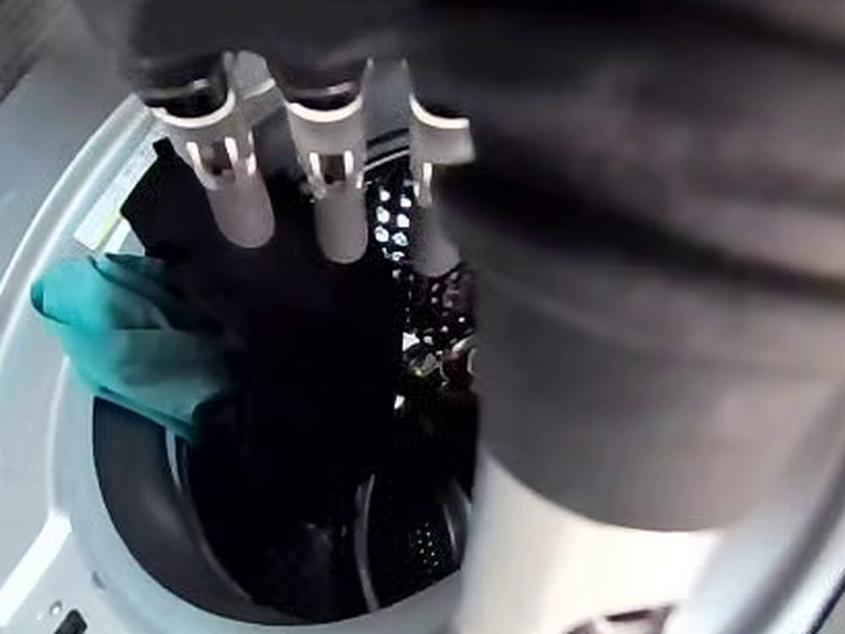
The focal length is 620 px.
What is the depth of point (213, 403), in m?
0.340
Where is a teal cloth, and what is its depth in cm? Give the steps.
Pixel: (147, 352)
Edges: (67, 260), (200, 408)
Apparent span = √((200 − 67)² + (408 − 260)²) = 199 px
Physical span ≈ 11.2 cm
Distance from the camera = focal length × physical span / apparent span = 620 × 11.2 / 199 = 34.9 cm
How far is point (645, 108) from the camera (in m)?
0.048
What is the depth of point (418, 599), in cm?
21.5
